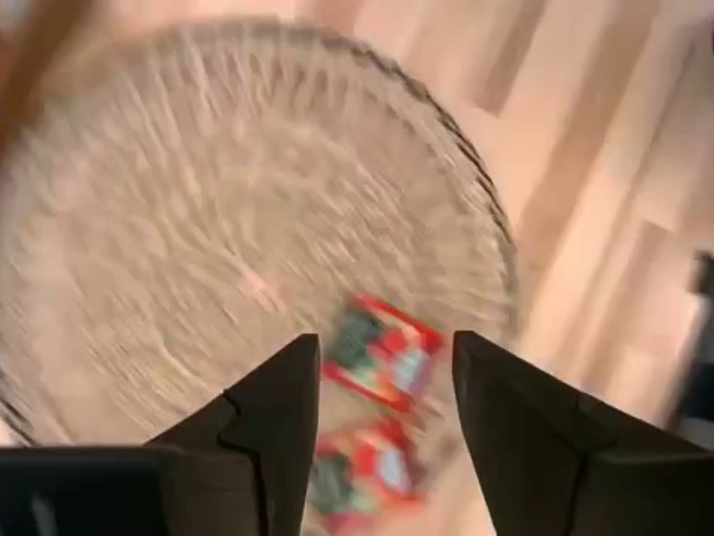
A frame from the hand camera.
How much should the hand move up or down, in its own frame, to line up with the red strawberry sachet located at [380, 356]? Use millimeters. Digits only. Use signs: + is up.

-120

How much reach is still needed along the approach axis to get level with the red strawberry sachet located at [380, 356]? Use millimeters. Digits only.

210

